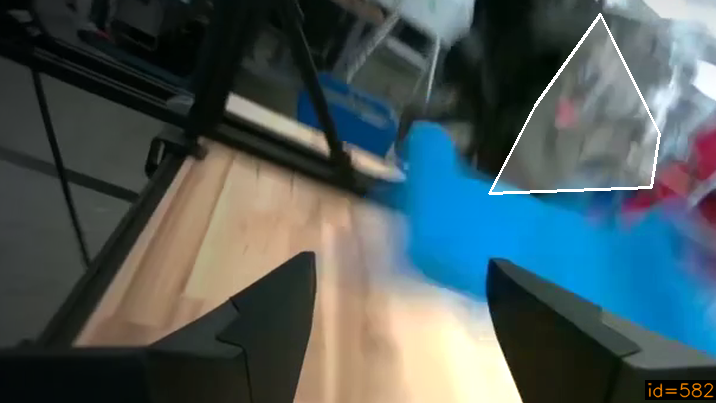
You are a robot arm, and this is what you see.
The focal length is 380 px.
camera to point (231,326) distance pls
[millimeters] 64 millimeters
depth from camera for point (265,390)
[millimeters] 68 millimeters
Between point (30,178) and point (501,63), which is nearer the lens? point (501,63)
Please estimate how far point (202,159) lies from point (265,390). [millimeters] 466 millimeters
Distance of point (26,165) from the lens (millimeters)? 1378 millimeters
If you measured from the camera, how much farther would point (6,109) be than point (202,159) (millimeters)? 1057 millimeters
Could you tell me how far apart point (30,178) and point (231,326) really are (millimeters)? 1700 millimeters
